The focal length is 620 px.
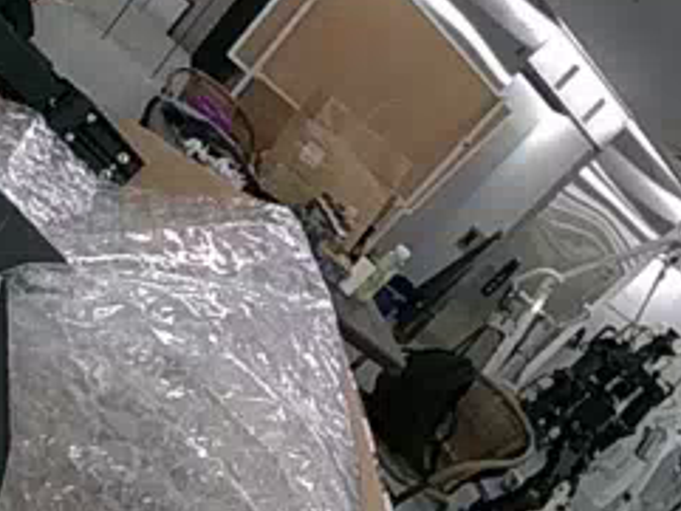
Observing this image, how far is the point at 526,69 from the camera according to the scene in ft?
13.757

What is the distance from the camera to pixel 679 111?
4556mm

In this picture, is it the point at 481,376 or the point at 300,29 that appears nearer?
the point at 481,376

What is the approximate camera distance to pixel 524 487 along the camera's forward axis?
298.2 centimetres

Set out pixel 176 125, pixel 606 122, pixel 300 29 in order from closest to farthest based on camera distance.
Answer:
1. pixel 176 125
2. pixel 300 29
3. pixel 606 122

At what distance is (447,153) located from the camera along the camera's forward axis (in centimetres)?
384.5

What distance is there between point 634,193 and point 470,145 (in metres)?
1.775

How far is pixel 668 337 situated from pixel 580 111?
2035mm

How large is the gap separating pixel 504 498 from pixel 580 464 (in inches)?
16.08

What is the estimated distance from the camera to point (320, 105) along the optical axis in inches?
74.51

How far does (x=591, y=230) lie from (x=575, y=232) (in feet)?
0.460

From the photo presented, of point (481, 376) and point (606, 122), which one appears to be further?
point (606, 122)

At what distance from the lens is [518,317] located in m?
3.639

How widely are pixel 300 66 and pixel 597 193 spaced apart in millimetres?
2629

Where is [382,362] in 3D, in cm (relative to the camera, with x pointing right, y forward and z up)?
(9.8, 144.6, -25.4)

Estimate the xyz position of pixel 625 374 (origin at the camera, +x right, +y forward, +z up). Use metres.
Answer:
(1.306, 2.832, -0.546)

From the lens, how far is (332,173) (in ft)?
5.993

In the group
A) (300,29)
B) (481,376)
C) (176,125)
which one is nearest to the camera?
(176,125)

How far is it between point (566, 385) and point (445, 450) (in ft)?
3.353

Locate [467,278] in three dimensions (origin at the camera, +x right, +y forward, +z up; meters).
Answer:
(0.969, 4.739, -0.176)

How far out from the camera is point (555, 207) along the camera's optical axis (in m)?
4.701

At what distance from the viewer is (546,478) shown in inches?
116.40
